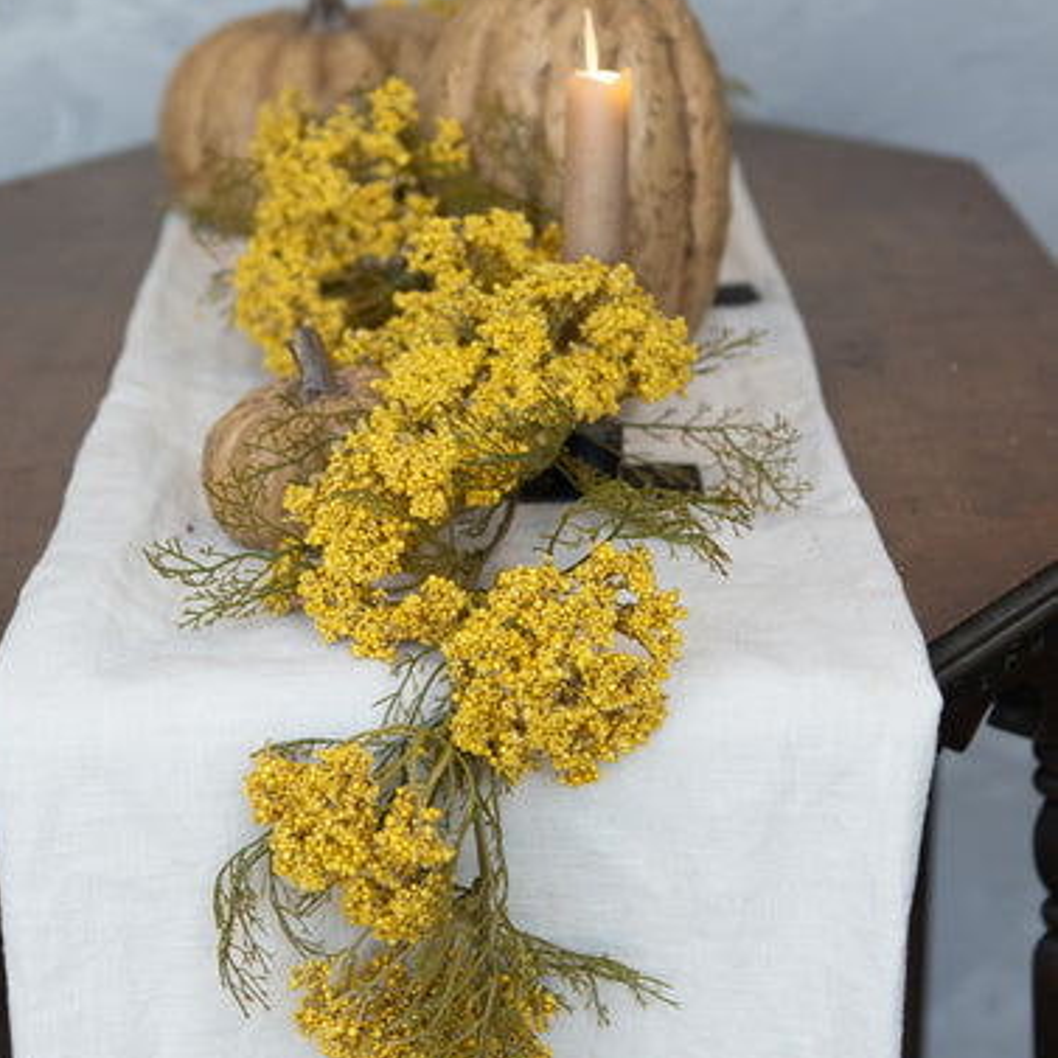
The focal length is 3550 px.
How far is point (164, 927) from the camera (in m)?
1.63
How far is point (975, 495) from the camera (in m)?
1.80
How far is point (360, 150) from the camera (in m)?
2.00
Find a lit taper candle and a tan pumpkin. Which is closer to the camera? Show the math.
Lit taper candle: pixel (596, 158), depth ≈ 176.1 cm
Tan pumpkin: pixel (663, 105), depth ≈ 194.6 cm
Comparison: 176.1 < 194.6
Answer: lit taper candle
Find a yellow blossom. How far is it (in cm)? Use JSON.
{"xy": [355, 840], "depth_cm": 152.2}
